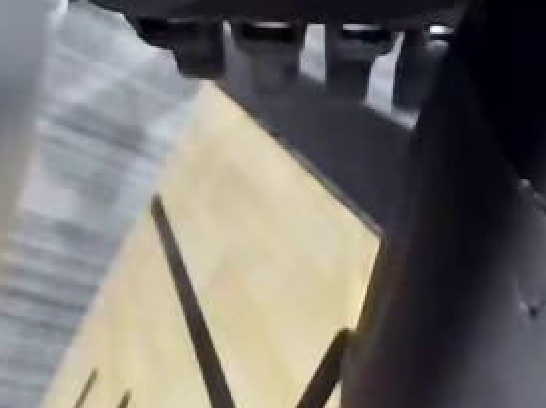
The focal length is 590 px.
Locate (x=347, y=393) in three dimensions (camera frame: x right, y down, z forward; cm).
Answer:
(0.8, 2.0, 6.4)

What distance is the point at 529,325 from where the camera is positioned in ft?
0.145

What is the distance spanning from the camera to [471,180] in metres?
0.046

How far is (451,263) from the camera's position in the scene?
4.8cm

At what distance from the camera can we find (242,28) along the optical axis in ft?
0.360

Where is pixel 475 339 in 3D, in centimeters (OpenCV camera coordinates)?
(1.6, 1.1, 4.7)

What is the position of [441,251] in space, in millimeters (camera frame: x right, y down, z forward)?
(14, 4, 49)

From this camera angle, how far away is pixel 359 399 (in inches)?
2.38

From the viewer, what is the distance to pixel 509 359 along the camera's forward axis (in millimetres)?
46

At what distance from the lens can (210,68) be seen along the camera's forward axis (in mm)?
136

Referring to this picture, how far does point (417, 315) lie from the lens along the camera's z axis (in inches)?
2.04

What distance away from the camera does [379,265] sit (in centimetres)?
6.3
